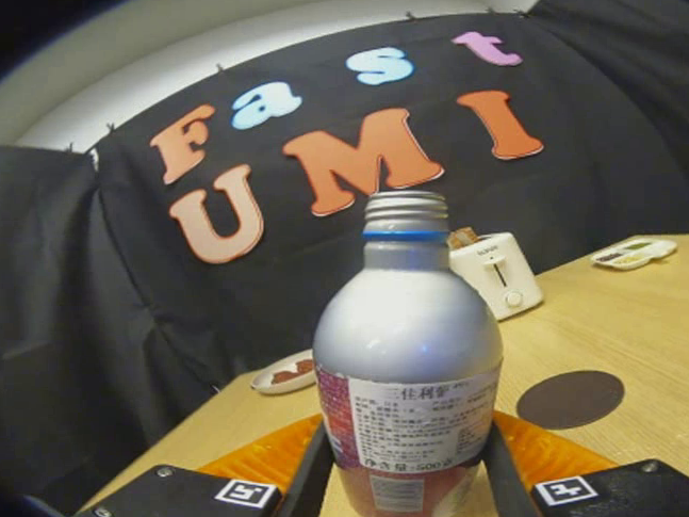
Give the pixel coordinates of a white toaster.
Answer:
[497, 272]

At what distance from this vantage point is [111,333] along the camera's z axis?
96.5cm

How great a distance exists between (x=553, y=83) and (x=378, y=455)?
3.863 ft

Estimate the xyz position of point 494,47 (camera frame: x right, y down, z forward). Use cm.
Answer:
(43.3, -80.0, 84.5)

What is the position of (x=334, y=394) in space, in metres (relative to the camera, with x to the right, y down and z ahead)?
(-0.004, 0.048, 0.100)

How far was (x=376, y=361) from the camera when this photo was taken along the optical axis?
0.091 meters

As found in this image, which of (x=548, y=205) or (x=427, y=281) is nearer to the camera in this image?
(x=427, y=281)

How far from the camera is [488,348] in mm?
94

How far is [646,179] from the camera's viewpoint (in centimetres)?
72.8

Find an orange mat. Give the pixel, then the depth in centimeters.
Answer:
(261, 453), 9.9 centimeters

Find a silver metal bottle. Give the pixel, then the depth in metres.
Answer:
(407,344), 0.090 metres

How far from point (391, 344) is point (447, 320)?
18mm

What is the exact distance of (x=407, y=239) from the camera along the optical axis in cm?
10.1

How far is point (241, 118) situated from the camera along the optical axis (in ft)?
3.280

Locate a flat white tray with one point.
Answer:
[634, 254]

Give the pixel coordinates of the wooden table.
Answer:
(666, 323)

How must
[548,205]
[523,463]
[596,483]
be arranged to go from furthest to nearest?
[548,205] > [523,463] > [596,483]

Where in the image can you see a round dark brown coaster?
(570, 399)

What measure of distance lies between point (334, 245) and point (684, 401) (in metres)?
0.892

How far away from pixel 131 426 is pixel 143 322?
416 mm

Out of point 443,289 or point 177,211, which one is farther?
point 177,211

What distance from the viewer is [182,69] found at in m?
1.117

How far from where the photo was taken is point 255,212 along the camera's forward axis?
1.007 metres
